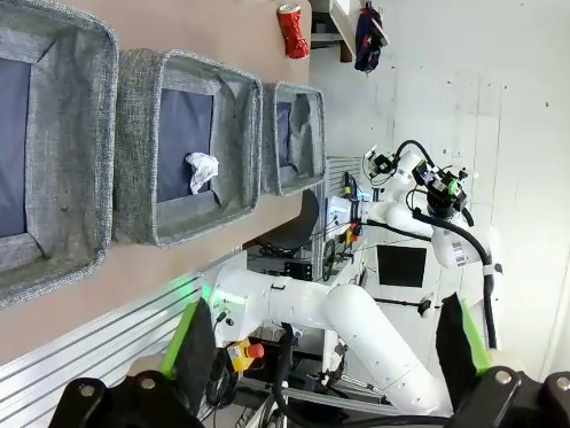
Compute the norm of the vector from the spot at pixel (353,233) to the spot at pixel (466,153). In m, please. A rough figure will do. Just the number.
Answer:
1.6
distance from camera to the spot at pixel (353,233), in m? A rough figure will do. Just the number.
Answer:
2.5
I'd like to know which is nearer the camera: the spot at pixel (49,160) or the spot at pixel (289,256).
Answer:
spot at pixel (49,160)
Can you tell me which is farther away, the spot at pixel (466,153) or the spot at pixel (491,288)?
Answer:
spot at pixel (466,153)
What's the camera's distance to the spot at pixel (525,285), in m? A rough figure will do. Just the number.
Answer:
3.3
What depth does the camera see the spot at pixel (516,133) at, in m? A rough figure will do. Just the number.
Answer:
3.2
